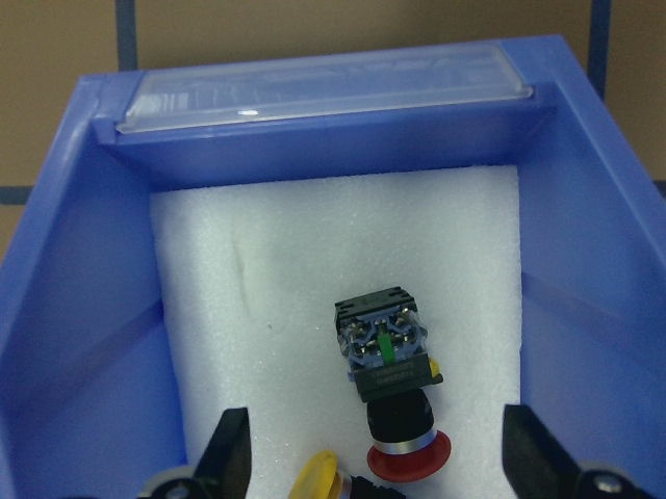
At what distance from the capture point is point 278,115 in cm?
18.5

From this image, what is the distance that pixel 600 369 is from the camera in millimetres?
168

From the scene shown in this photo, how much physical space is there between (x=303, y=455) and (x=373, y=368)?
74 millimetres

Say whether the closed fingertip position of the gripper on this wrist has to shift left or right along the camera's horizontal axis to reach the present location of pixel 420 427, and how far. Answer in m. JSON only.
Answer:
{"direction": "right", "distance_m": 0.024}

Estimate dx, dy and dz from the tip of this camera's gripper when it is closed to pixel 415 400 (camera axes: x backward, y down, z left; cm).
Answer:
(-5.0, 0.8, -2.2)

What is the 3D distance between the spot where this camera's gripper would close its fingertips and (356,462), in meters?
0.097

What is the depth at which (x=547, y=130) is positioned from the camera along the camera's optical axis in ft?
0.627

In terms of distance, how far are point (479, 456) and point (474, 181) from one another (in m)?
0.139

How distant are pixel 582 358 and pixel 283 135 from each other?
14.2 cm

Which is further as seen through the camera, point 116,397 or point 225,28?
point 225,28

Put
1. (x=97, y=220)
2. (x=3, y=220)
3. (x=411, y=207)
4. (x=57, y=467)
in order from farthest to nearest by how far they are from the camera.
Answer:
(x=3, y=220) → (x=411, y=207) → (x=97, y=220) → (x=57, y=467)

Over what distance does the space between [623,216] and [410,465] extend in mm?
133

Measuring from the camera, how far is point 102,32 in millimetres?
240

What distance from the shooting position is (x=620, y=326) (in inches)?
6.05

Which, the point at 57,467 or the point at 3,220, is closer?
the point at 57,467

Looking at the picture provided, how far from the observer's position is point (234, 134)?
0.187 m

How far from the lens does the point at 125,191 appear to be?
203 mm

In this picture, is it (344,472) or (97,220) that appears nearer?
(97,220)

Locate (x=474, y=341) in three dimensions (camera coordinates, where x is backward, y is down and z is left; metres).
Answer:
(-0.237, 0.044, -0.068)

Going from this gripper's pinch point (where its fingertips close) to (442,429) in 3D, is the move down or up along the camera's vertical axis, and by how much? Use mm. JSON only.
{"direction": "down", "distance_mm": 33}

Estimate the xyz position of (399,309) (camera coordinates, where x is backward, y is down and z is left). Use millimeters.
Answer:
(-203, 24, -27)

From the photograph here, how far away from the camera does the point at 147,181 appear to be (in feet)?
0.712

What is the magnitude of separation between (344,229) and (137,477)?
13.7cm

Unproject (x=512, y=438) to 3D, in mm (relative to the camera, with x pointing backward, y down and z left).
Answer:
(-139, 54, -51)

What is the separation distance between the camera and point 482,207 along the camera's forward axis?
0.227 metres

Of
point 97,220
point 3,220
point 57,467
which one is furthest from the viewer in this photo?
point 3,220

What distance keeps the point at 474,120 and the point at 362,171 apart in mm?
55
